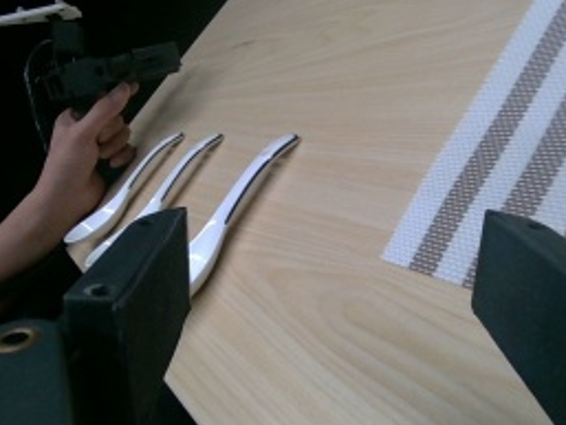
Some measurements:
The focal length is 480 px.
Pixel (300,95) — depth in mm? ~316 mm
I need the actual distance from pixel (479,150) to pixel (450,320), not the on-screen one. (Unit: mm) ~70 mm
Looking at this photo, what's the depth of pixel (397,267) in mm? ~176 mm
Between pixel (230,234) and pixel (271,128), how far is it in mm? ~85 mm
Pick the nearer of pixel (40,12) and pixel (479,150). pixel (479,150)
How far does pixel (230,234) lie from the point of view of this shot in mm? ~271 mm
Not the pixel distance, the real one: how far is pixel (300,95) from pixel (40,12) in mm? ~276 mm
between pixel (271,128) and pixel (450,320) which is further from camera pixel (271,128)
